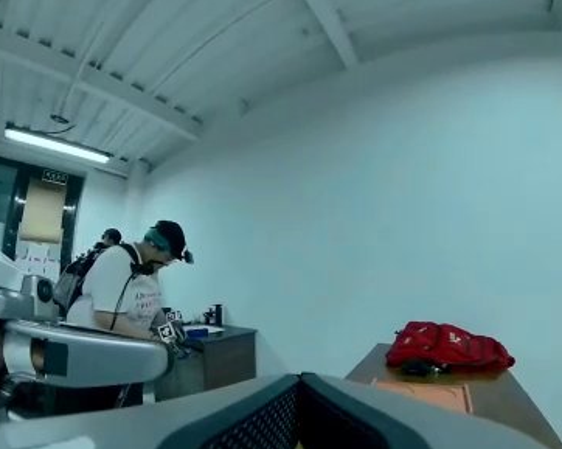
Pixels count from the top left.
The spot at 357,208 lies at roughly 1407 millimeters from the camera.
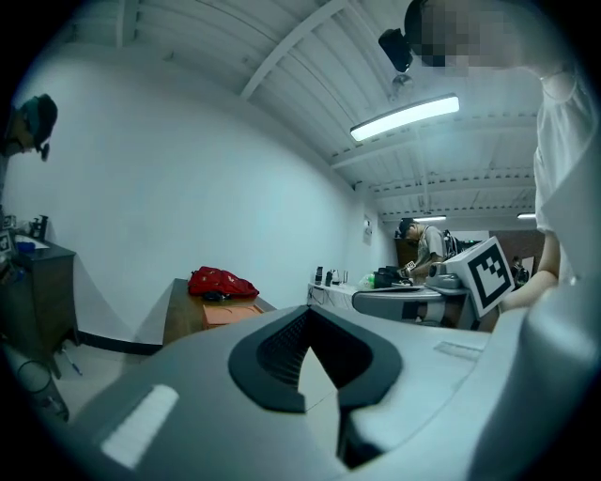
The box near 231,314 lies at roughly 498 millimeters from the camera.
